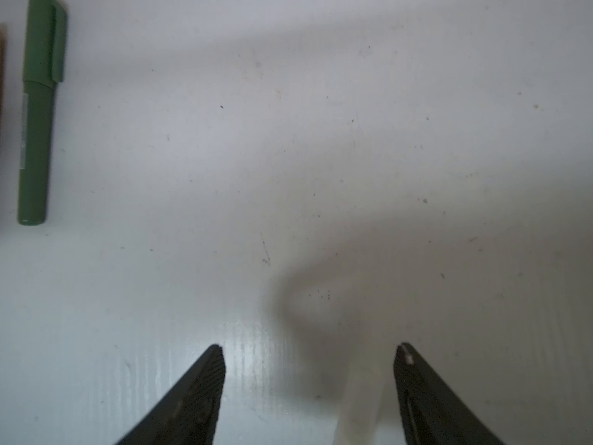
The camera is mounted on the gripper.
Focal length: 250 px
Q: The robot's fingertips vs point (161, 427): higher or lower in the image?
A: higher
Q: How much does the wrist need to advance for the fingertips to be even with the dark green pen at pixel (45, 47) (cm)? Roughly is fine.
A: 12cm
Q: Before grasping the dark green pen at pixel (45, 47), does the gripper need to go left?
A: yes
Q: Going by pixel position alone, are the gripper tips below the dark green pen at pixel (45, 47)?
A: yes
